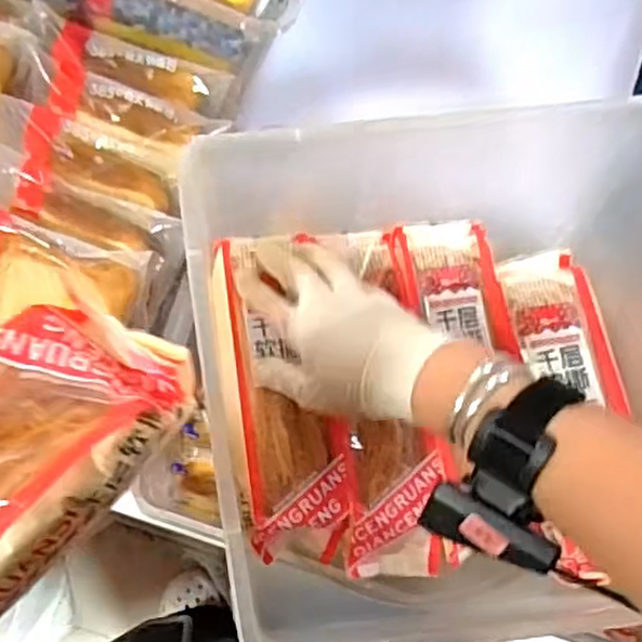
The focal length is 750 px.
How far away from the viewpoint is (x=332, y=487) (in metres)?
0.473

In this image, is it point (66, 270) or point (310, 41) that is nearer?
point (66, 270)

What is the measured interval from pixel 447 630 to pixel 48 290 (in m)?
0.350

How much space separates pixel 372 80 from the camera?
2.193ft

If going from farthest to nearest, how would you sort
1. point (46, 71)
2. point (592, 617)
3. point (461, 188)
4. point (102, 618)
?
point (102, 618) > point (461, 188) > point (46, 71) > point (592, 617)

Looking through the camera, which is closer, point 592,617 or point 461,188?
point 592,617

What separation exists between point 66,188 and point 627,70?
477 millimetres

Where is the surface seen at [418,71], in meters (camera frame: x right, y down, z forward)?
(0.073, -0.191, 0.676)

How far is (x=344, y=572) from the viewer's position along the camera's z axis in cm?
48.9

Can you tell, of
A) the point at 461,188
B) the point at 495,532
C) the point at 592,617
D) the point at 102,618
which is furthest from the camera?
the point at 102,618

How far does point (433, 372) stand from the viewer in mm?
392

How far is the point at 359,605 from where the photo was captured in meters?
0.486

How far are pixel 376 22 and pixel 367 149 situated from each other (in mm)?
134

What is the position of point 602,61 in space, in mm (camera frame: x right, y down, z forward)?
(222, -199, 699)

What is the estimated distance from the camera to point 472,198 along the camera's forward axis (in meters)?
0.610

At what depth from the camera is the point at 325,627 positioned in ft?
1.557

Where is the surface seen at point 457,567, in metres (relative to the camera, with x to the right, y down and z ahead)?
(0.091, 0.168, 0.498)

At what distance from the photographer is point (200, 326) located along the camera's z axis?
408 millimetres

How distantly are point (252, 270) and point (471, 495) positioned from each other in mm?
213

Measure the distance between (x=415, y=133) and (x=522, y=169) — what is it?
0.082 m

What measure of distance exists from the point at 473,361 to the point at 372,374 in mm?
52

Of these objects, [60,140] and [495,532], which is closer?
[495,532]

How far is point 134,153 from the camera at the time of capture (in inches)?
21.16
